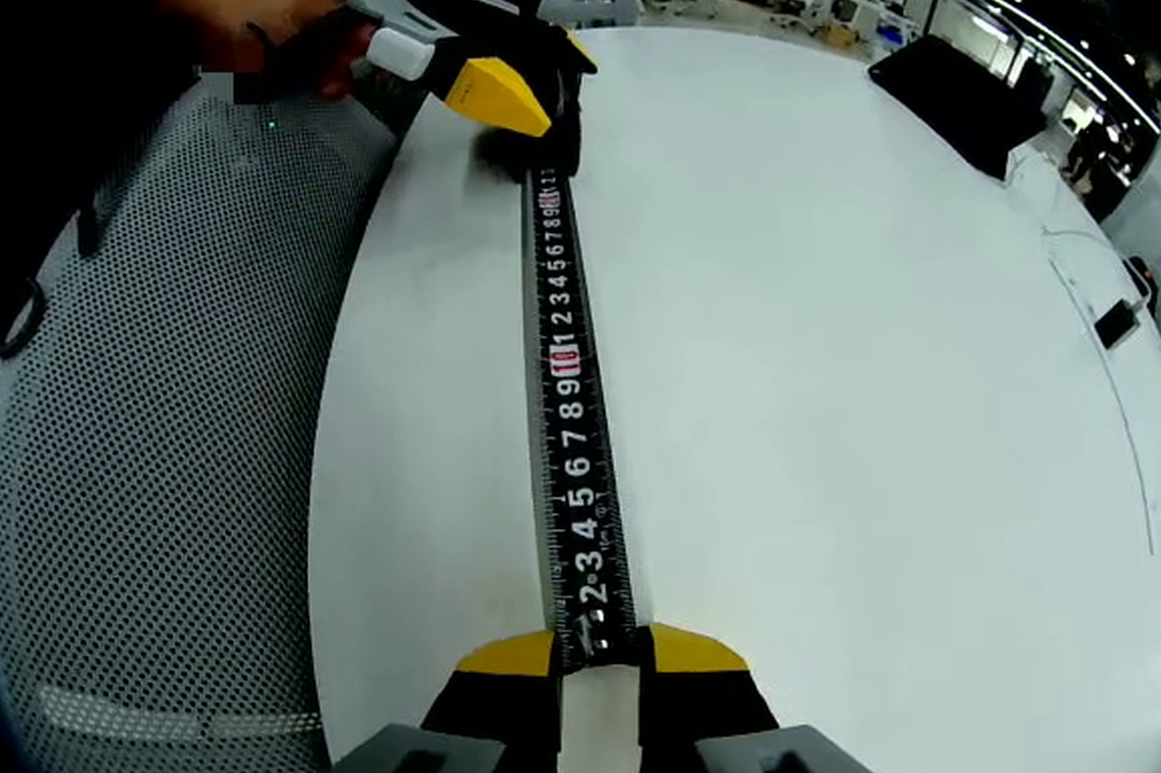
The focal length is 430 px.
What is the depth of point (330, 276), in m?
0.208
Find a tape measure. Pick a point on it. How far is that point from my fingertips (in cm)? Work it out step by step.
Where the fingertips would meet: at (615, 611), depth ≈ 12.5 cm
Tape measure: at (578, 502), depth ≈ 12.2 cm
Ahead = object depth − fingertip depth = 12.2 − 12.5 = -0.3 cm
Right of the fingertips ≈ -1.1 cm
Down from the fingertips ≈ -3.7 cm
Straight-line distance = √(ahead² + right² + down²) = √((-0.3)² + (-1.1)² + (-3.7)²) = 3.9 cm
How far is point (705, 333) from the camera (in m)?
0.168
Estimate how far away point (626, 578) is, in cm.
11.4
